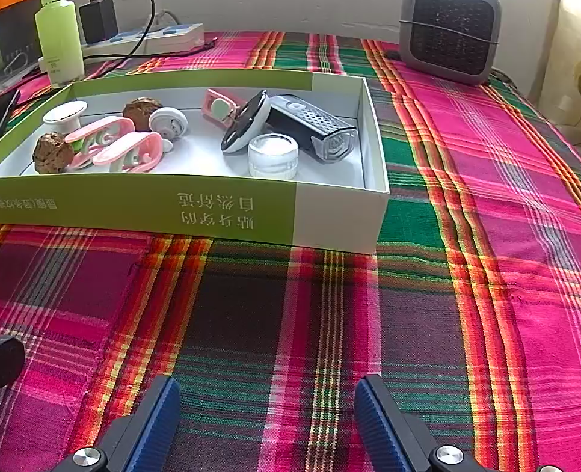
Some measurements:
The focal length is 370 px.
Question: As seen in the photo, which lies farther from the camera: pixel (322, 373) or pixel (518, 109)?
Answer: pixel (518, 109)

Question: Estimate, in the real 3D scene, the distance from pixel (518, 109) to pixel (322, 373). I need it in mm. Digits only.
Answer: 402

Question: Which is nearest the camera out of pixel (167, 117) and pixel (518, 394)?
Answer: pixel (518, 394)

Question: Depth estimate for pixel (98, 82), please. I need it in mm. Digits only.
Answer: 260

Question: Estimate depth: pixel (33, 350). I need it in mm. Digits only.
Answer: 123

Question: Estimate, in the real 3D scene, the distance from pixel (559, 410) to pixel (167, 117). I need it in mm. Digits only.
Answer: 265

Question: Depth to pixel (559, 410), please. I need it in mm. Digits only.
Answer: 111

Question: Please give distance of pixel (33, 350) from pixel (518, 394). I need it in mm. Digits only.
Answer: 201

